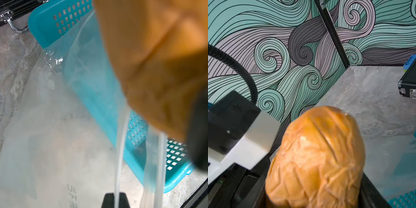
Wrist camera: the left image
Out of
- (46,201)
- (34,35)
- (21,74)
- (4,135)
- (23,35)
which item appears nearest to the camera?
(34,35)

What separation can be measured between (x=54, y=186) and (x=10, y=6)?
0.370 meters

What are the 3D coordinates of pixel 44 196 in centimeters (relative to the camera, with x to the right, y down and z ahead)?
(-11.5, 17.0, 29.4)

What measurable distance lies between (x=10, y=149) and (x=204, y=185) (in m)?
0.422

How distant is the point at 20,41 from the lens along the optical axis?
37.5 cm

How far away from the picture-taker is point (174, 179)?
0.224 m

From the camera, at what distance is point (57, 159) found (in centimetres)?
31.5

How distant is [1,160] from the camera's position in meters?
0.305

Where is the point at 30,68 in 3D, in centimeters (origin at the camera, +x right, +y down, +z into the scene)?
(-16.6, -7.4, 35.9)

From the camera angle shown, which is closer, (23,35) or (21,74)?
(21,74)

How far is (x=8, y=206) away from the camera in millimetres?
285

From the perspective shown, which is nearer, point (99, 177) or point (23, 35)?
point (99, 177)

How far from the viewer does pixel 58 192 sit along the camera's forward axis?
0.973ft

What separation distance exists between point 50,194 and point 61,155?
0.229 feet

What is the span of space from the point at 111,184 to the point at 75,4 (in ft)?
1.112

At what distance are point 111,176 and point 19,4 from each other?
406 millimetres

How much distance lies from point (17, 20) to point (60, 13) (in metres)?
0.164

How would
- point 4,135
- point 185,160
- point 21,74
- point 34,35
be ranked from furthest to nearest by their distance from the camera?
point 21,74, point 4,135, point 34,35, point 185,160

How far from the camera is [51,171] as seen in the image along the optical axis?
0.308 meters

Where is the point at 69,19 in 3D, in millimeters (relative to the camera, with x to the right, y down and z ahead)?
(-67, -153, 307)

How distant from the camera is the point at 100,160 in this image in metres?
0.316

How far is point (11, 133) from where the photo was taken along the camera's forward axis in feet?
1.055

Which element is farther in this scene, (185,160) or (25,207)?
(25,207)
